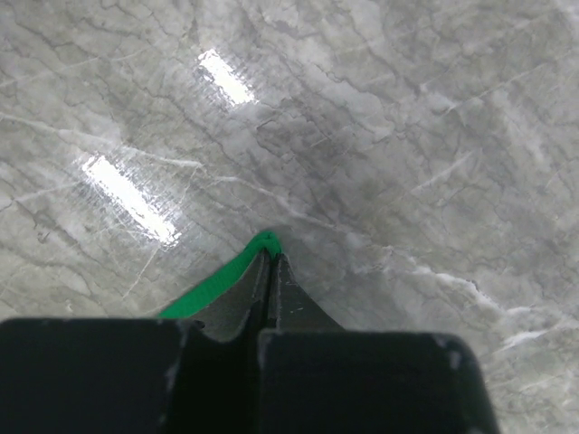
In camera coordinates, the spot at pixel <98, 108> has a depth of 14cm.
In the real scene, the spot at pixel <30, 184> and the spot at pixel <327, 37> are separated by 13cm, point to point.
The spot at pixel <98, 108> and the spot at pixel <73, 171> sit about 3cm from each other.
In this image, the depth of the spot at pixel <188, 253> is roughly 15cm.
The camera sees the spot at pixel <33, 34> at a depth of 13cm.
